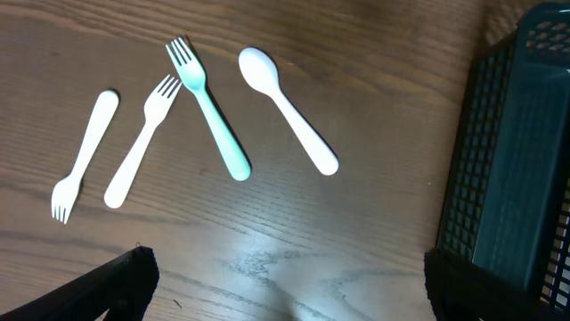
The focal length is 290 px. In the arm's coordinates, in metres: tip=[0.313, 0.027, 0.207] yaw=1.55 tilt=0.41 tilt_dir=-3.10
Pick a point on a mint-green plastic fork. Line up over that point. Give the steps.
Mint-green plastic fork: pixel (184, 61)
Where the gripper would land: (292, 182)
Error right in the picture: about -0.115 m
Error up in the picture: about 0.129 m
Picture right, in the arm's axes = (cos(yaw), sin(yaw)) = (cos(1.55), sin(1.55)) = (0.021, 1.000)
Picture up, in the arm's axes = (-sin(yaw), cos(yaw)) = (-1.000, 0.021)
Move = error right * picture right + error up * picture up = -0.115 * (0.021, 1.000) + 0.129 * (-1.000, 0.021) = (-0.131, -0.112) m
Goal = tip + move = (0.313, 0.027) + (-0.131, -0.112) = (0.182, -0.085) m
Distance to move = sqrt((-0.131)^2 + (-0.112)^2) = 0.172 m
Lined up already (within 0.02 m)? 0.172 >= 0.02, so no
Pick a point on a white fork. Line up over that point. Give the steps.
White fork: pixel (161, 98)
Where the gripper would land: (292, 182)
Error right in the picture: about -0.141 m
Error up in the picture: about 0.089 m
Picture right, in the arm's axes = (cos(yaw), sin(yaw)) = (cos(1.55), sin(1.55)) = (0.021, 1.000)
Picture up, in the arm's axes = (-sin(yaw), cos(yaw)) = (-1.000, 0.021)
Move = error right * picture right + error up * picture up = -0.141 * (0.021, 1.000) + 0.089 * (-1.000, 0.021) = (-0.092, -0.139) m
Goal = tip + move = (0.313, 0.027) + (-0.092, -0.139) = (0.221, -0.112) m
Distance to move = sqrt((-0.092)^2 + (-0.139)^2) = 0.167 m
Lined up already (within 0.02 m)? 0.167 >= 0.02, so no
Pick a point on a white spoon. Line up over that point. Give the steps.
White spoon: pixel (258, 67)
Where the gripper would land: (292, 182)
Error right in the picture: about -0.037 m
Error up in the picture: about 0.121 m
Picture right, in the arm's axes = (cos(yaw), sin(yaw)) = (cos(1.55), sin(1.55)) = (0.021, 1.000)
Picture up, in the arm's axes = (-sin(yaw), cos(yaw)) = (-1.000, 0.021)
Move = error right * picture right + error up * picture up = -0.037 * (0.021, 1.000) + 0.121 * (-1.000, 0.021) = (-0.122, -0.034) m
Goal = tip + move = (0.313, 0.027) + (-0.122, -0.034) = (0.191, -0.007) m
Distance to move = sqrt((-0.122)^2 + (-0.034)^2) = 0.127 m
Lined up already (within 0.02 m)? 0.127 >= 0.02, so no
